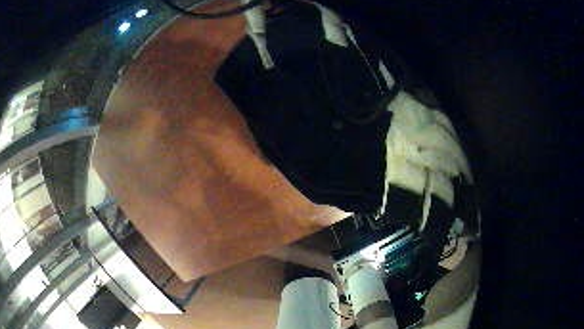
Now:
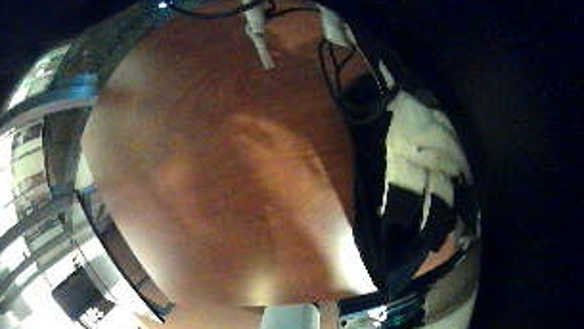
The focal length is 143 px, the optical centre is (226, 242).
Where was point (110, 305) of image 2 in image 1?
[137, 321]
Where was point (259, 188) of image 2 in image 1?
[219, 161]
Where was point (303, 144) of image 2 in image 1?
[236, 125]
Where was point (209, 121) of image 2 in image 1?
[180, 129]
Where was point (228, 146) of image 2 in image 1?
[195, 141]
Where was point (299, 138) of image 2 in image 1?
[232, 122]
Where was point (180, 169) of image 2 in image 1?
[170, 164]
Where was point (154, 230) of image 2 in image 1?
[161, 215]
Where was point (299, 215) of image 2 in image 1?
[249, 170]
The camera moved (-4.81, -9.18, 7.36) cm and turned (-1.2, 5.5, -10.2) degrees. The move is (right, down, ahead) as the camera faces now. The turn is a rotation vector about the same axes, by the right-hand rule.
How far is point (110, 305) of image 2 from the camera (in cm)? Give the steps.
In image 1: (137, 321)
Lens distortion: too large to triangulate
Estimated depth ≈ 468.9 cm
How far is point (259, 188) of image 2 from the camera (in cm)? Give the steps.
In image 1: (219, 161)
Lens distortion: too large to triangulate
Estimated depth ≈ 16.3 cm
